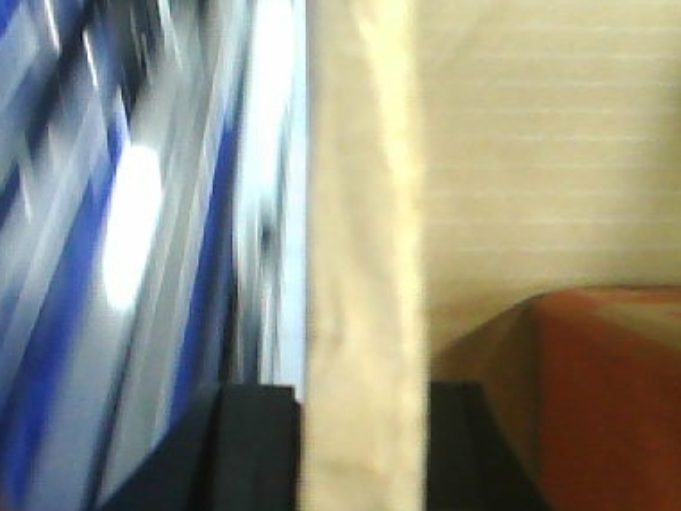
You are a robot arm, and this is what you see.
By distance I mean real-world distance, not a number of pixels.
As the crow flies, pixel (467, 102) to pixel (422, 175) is 25 millimetres.
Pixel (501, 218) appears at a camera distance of 259 millimetres.
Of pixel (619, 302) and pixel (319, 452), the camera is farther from pixel (619, 302).
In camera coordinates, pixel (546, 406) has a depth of 262 millimetres.
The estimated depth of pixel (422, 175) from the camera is 257 millimetres.
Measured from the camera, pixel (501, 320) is 265 millimetres away.
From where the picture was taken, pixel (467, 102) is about 251 millimetres away.
